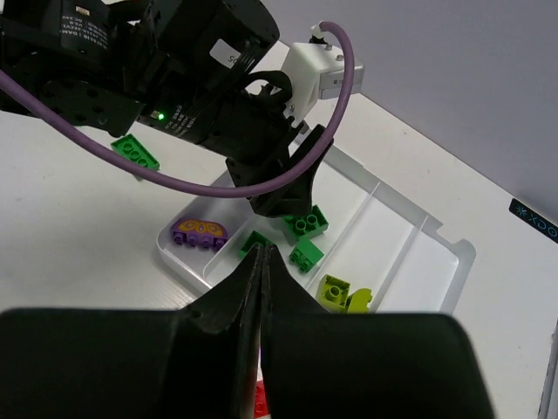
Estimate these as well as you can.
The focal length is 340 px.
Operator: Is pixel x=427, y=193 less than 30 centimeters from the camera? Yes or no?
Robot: No
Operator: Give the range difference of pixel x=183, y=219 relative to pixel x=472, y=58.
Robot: About -7.5 centimeters
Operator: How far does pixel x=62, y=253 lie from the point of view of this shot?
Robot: About 38.3 centimeters
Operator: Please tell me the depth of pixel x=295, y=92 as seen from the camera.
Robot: About 28.6 centimeters
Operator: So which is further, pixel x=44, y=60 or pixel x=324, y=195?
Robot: Pixel x=324, y=195
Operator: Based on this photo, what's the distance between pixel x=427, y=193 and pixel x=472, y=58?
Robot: About 19.9 centimeters
